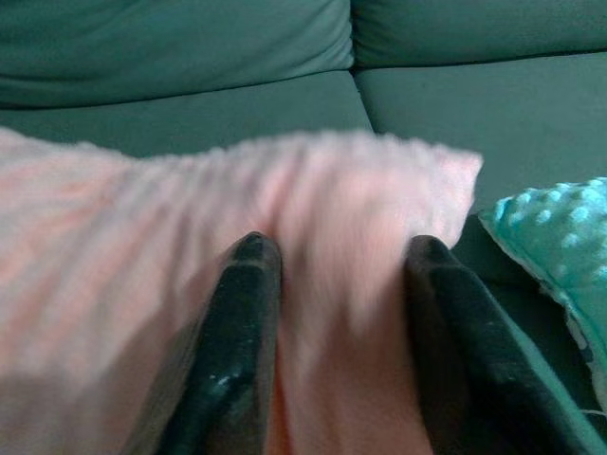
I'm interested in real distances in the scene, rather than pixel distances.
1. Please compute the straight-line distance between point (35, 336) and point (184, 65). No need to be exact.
38 cm
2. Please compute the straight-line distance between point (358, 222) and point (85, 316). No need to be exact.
8 cm
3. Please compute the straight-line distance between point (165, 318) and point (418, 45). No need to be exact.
48 cm
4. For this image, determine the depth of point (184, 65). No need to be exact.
42 cm
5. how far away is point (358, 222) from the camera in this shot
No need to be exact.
9 cm
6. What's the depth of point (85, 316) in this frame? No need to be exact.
11 cm
